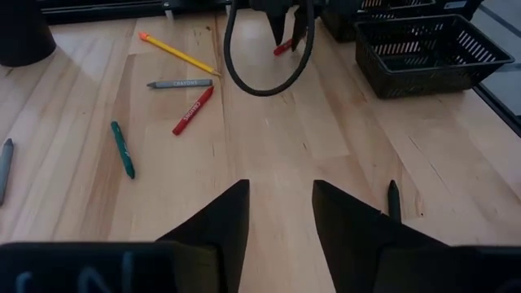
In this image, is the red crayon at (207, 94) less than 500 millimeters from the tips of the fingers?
Yes
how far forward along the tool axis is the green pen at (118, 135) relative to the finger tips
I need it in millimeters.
190 millimeters
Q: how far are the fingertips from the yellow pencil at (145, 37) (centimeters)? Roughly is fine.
43 centimeters
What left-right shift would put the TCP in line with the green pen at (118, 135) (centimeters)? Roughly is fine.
18 centimeters to the left
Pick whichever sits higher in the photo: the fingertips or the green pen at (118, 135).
The green pen at (118, 135)
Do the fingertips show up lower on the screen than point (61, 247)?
No
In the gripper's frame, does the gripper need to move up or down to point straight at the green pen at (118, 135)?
Down
